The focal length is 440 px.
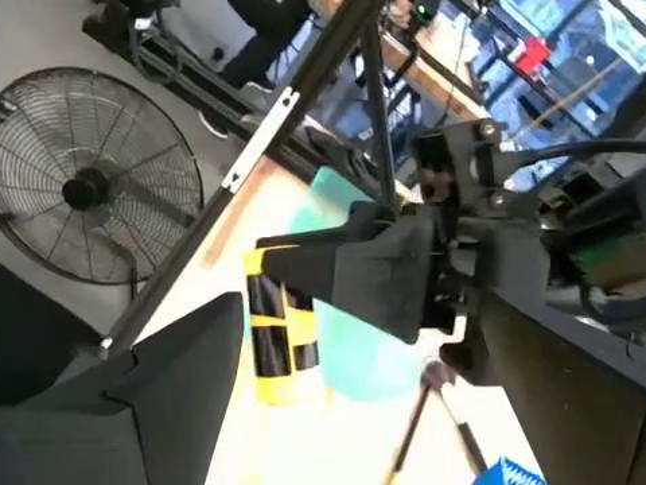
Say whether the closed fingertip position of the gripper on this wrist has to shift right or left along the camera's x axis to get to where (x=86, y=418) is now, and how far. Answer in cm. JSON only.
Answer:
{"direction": "left", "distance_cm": 4.0}

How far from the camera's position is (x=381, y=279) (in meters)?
0.214

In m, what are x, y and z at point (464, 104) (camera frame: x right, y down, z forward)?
(0.479, -0.466, 1.472)

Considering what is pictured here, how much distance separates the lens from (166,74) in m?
0.592

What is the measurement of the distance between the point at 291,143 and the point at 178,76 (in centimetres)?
17.9

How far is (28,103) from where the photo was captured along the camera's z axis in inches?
39.24

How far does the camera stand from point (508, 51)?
378.9cm

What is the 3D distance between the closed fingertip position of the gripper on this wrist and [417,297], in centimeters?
9.5

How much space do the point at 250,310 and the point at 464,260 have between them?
0.105 metres

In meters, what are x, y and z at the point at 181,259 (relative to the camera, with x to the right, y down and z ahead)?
(-0.140, 0.017, 0.441)

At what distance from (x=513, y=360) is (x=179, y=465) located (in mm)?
74

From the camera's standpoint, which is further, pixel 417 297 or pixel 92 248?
pixel 92 248

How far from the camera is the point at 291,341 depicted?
0.713 feet

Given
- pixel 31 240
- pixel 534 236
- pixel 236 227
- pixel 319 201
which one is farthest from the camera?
pixel 31 240

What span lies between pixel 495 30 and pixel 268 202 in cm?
397.9

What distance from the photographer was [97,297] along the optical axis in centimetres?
122.1

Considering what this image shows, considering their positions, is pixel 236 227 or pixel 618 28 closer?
pixel 236 227

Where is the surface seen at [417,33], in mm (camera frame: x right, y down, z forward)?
(349, -769, 1603)

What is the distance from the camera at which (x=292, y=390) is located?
21.4 cm

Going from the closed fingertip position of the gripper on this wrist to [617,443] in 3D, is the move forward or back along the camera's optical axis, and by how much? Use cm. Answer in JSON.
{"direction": "back", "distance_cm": 4.0}

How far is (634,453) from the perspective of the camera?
66 millimetres

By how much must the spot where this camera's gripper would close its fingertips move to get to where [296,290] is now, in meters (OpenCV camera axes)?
(-0.027, 0.006, 0.114)

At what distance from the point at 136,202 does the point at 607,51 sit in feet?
13.686

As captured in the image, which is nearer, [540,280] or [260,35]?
[540,280]

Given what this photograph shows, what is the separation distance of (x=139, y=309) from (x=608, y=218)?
0.351 meters

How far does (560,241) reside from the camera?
23.1cm

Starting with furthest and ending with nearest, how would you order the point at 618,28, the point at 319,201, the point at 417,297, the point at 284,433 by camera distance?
the point at 618,28
the point at 319,201
the point at 284,433
the point at 417,297
